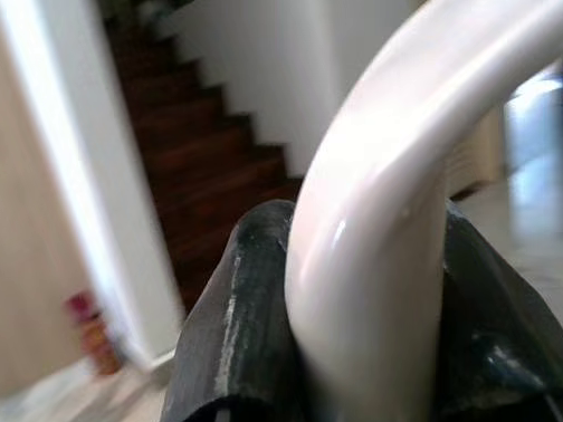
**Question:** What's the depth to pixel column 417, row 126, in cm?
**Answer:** Looks like 7.1 cm.

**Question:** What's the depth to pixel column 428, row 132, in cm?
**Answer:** Looks like 7.1 cm.

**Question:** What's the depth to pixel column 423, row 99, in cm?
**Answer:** Looks like 7.2 cm.

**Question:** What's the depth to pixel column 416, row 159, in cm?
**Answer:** Looks like 7.2 cm.

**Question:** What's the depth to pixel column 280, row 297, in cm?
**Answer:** Looks like 6.5 cm.

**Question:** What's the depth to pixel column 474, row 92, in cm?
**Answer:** Looks like 6.8 cm.

